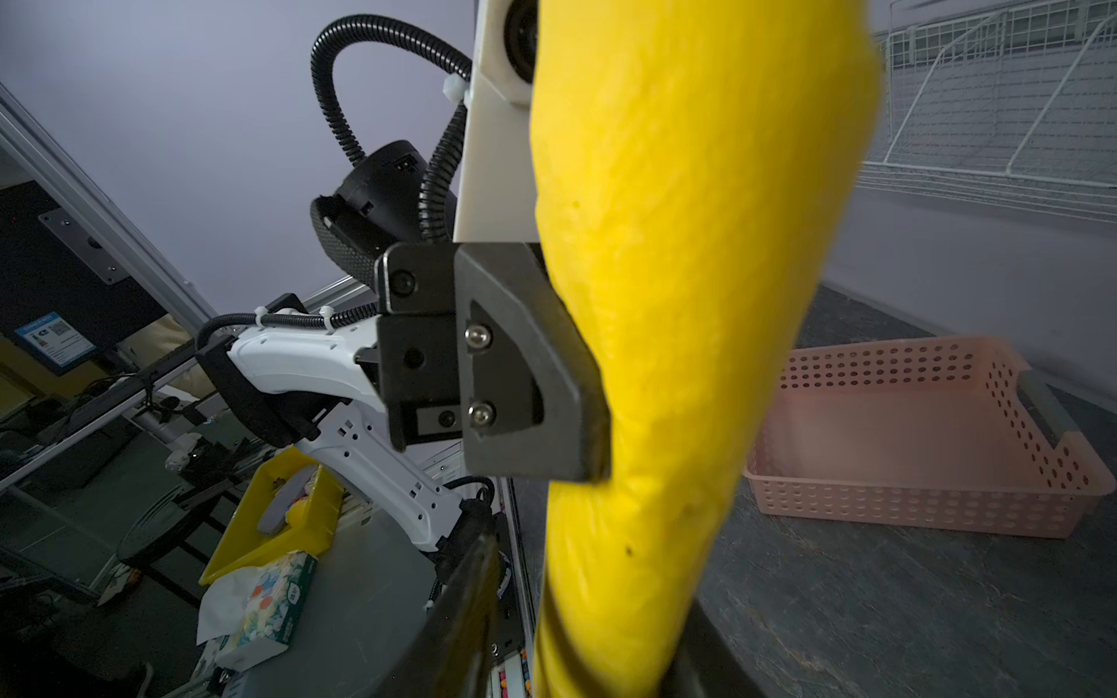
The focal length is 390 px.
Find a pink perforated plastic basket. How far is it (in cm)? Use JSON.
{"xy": [902, 434], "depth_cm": 50.5}
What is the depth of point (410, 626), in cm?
56.7
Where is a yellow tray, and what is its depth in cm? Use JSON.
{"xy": [258, 554], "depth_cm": 69.3}
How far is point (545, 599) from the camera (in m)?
0.084
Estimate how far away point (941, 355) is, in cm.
50.4
